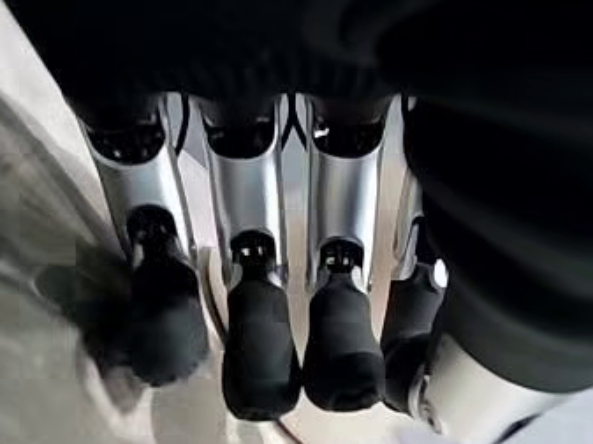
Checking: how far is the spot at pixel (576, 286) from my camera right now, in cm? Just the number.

6

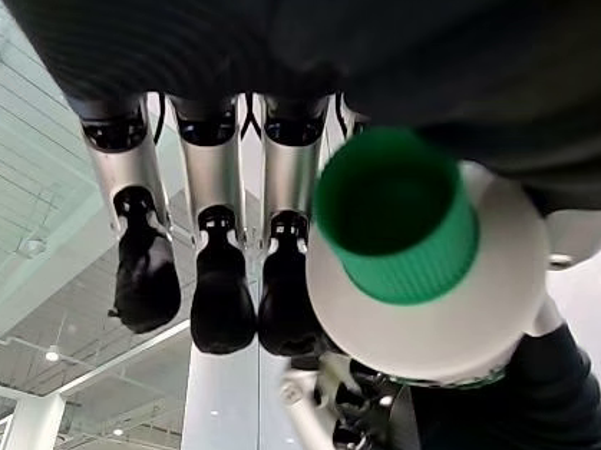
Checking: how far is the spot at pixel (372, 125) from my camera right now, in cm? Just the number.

8

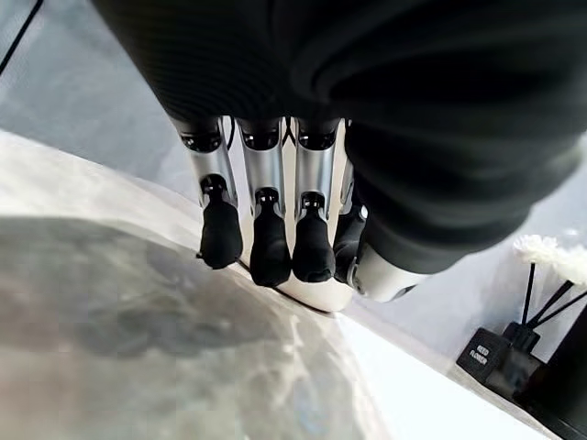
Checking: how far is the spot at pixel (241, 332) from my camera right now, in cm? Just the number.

8

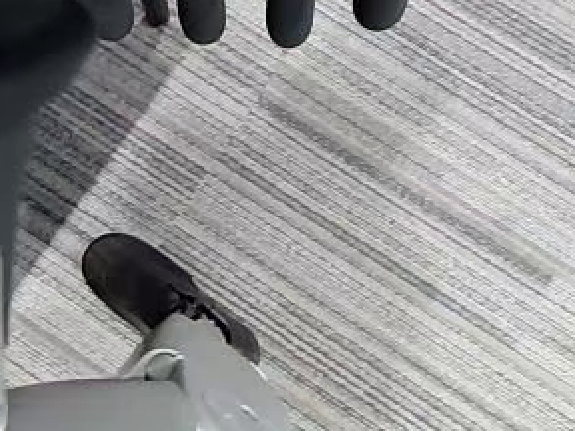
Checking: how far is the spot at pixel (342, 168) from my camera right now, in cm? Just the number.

61

